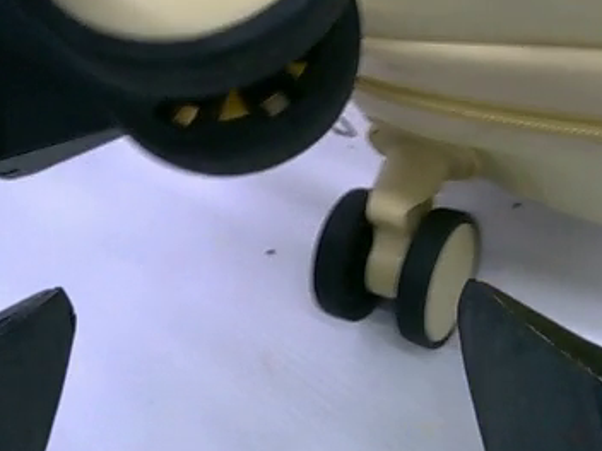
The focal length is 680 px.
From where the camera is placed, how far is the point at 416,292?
25.5 cm

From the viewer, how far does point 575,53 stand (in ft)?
0.554

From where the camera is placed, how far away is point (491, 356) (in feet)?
0.423

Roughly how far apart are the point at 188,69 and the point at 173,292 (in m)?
0.238

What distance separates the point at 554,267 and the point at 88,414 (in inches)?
8.89

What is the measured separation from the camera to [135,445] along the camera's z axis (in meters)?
0.311

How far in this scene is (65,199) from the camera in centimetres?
39.8

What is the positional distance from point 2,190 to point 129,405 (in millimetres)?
186

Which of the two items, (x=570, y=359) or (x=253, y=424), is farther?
(x=253, y=424)

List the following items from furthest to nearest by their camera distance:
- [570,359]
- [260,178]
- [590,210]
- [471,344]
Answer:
1. [260,178]
2. [590,210]
3. [471,344]
4. [570,359]

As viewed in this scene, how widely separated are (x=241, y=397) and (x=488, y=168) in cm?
14.3

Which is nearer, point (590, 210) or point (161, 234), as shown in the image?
point (590, 210)

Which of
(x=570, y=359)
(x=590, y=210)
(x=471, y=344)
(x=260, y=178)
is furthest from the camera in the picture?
(x=260, y=178)

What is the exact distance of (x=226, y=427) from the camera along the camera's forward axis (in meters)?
0.296

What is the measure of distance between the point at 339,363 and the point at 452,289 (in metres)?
0.058

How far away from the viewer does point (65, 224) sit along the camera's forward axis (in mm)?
389

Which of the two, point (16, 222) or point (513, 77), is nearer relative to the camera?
point (513, 77)

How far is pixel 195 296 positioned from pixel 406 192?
0.127 m

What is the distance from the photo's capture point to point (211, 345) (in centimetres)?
31.6

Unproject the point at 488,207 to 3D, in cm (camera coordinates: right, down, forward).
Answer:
(7.8, -0.8, 28.8)

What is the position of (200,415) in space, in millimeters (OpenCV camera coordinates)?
(-45, 85, 303)

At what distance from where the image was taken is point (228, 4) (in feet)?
0.363

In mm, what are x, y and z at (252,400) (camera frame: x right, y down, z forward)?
(-22, 76, 296)
